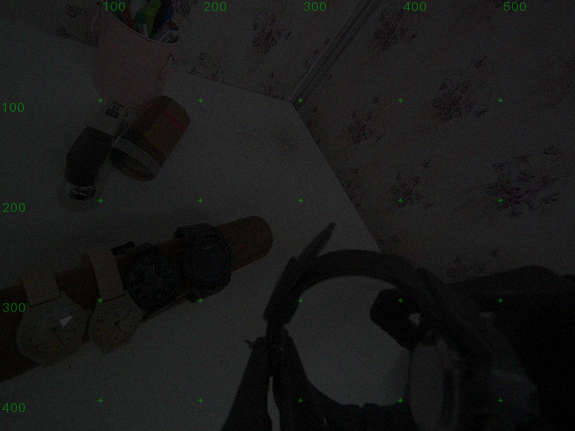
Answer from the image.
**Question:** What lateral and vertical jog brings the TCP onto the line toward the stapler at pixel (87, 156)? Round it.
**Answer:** Left by 7 in, up by 1 in.

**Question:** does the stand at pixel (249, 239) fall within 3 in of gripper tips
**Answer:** Nope.

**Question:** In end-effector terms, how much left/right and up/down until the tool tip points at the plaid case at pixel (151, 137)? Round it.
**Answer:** Left by 7 in, up by 1 in.

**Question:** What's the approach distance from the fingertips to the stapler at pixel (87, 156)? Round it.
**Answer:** ~7 in.

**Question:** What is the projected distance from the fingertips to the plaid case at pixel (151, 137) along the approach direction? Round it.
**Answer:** ~11 in.

